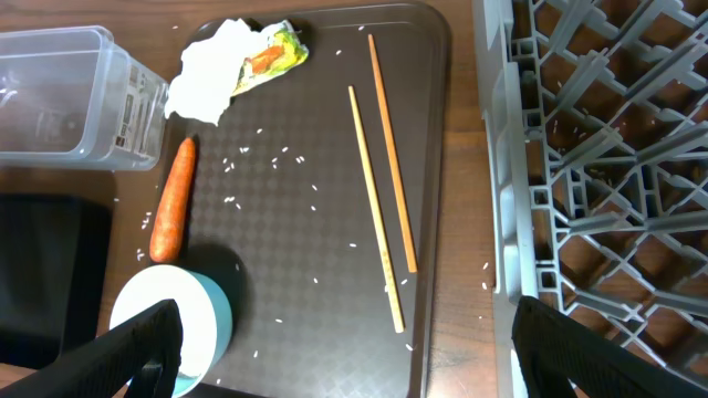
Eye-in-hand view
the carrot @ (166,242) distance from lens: 0.368 m.
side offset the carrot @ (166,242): 0.191 m left.
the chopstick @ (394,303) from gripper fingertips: 0.239 m.
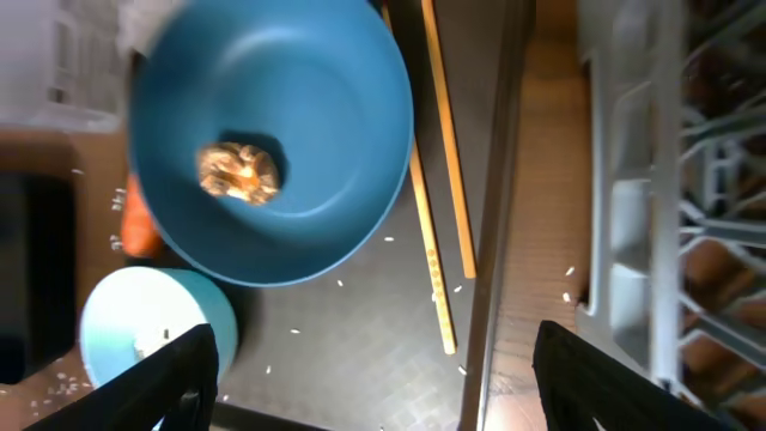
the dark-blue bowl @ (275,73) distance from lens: 0.287 m.
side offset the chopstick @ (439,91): 0.039 m right.
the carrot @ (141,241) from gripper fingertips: 0.280 m.
